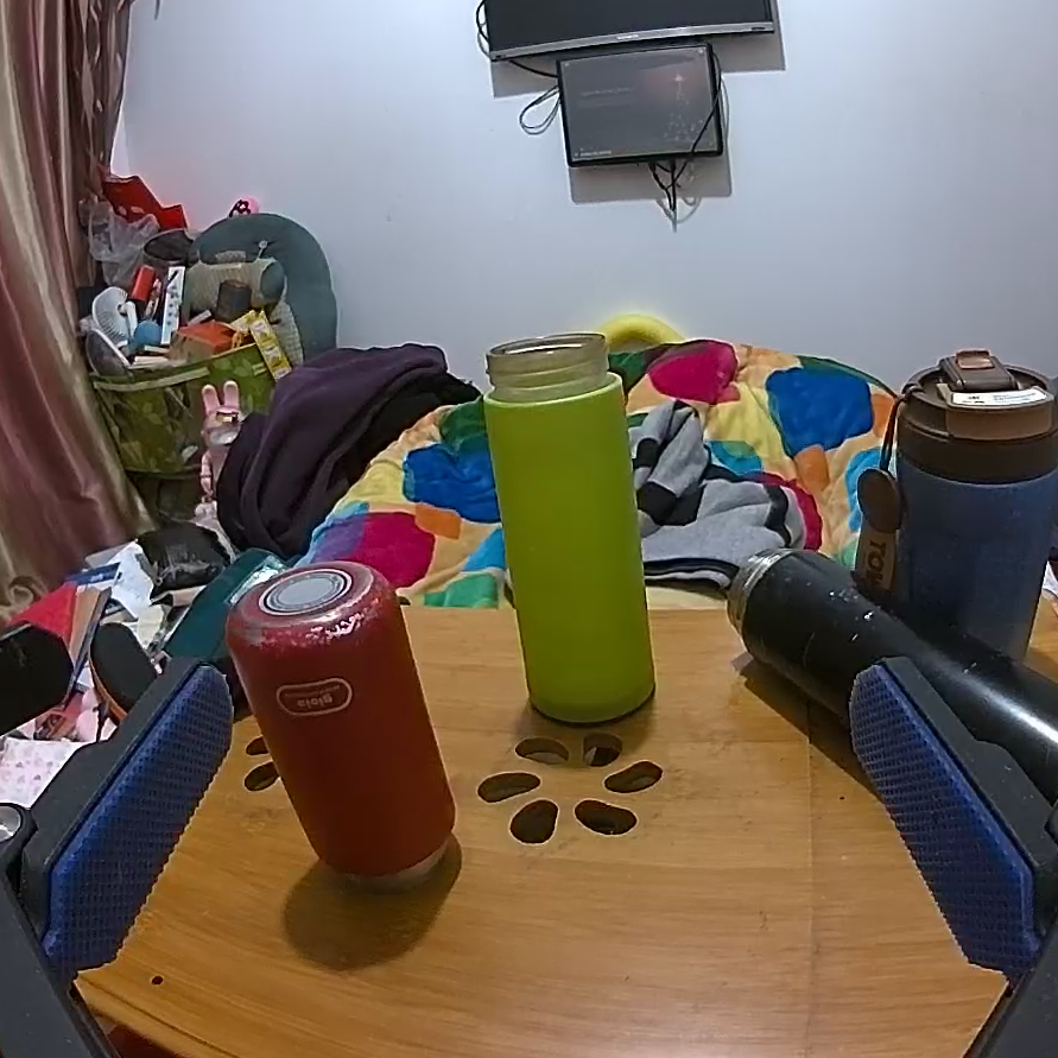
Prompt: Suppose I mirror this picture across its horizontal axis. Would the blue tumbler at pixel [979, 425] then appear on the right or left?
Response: right

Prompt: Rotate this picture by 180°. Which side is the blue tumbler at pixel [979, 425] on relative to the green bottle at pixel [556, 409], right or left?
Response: left

